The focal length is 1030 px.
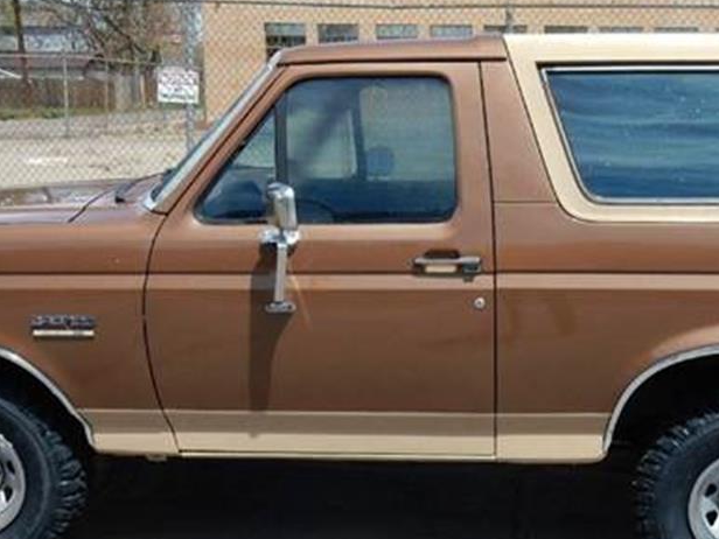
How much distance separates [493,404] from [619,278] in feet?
2.08

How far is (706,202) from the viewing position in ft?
11.3

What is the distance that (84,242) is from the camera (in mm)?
3769

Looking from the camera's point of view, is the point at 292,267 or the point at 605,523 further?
the point at 605,523

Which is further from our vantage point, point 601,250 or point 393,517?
point 393,517

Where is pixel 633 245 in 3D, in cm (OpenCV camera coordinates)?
(92, -8, 341)

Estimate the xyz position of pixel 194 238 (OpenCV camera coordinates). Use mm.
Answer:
(-570, -103, 3689)

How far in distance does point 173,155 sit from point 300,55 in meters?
20.2

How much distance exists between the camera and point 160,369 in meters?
3.77

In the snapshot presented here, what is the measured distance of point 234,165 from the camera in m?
3.73

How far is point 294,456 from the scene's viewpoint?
12.6 ft

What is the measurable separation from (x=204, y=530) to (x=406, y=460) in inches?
45.5

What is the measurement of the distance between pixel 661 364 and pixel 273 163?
1.53 metres

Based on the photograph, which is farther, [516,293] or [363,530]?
[363,530]

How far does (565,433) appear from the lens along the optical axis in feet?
11.8

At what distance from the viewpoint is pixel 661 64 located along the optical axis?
3.56m

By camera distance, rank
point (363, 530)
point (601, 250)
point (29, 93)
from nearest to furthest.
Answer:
point (601, 250) → point (363, 530) → point (29, 93)

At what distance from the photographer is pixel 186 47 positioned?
8.78m

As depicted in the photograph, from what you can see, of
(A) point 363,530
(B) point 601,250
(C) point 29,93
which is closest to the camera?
(B) point 601,250

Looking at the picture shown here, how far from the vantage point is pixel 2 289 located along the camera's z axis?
381 centimetres

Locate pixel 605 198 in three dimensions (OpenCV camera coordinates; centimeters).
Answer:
(84, -24, 349)

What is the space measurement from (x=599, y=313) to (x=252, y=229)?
1239mm

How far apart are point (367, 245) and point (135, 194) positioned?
43.6 inches
